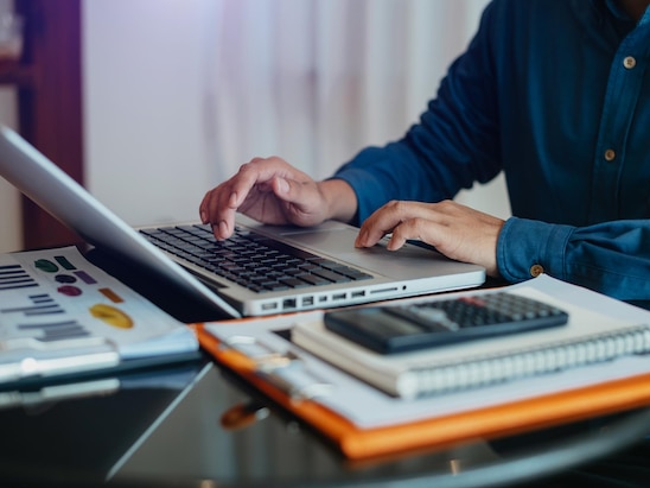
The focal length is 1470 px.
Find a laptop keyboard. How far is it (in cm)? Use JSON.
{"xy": [252, 258], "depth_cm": 139.7}
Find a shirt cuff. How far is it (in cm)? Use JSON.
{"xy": [531, 249], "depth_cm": 137.7}
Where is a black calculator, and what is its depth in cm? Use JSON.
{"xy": [441, 322], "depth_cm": 101.5}
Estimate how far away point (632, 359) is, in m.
1.039
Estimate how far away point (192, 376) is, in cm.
103.7
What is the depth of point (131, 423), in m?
0.952
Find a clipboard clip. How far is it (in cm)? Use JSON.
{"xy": [280, 368], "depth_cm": 100.3}
